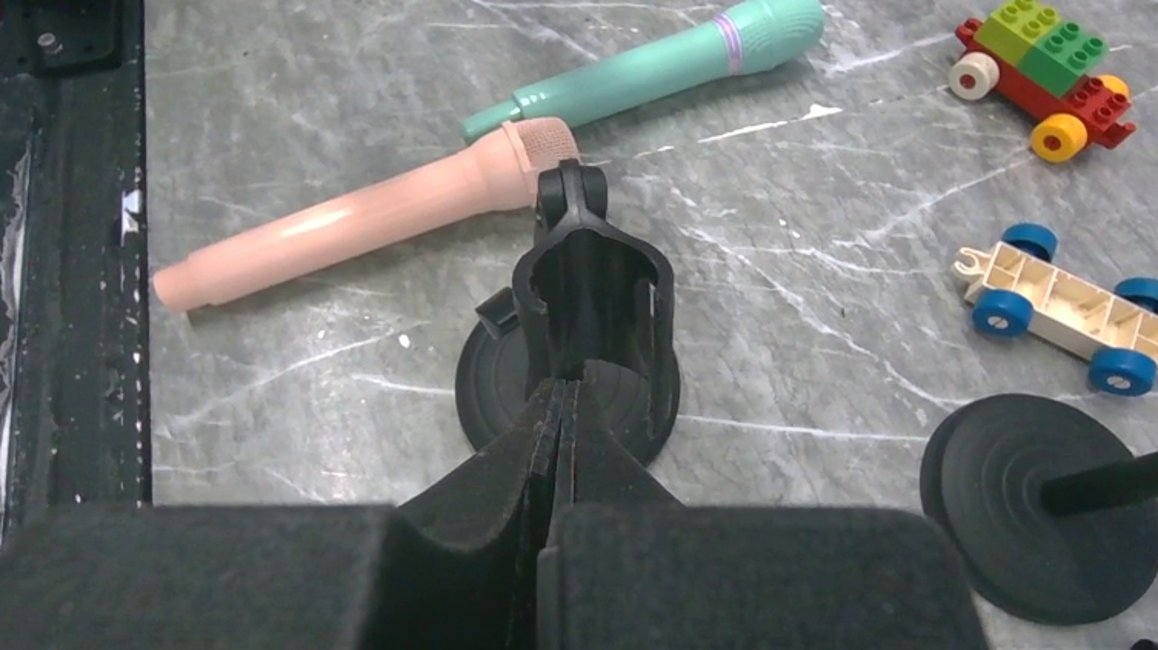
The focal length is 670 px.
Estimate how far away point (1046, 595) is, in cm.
30.1
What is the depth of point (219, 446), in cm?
33.6
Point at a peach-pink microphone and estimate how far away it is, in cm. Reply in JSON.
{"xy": [480, 180], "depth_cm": 36.0}
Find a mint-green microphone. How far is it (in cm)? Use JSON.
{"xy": [766, 29], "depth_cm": 40.6}
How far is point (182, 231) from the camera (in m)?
0.386
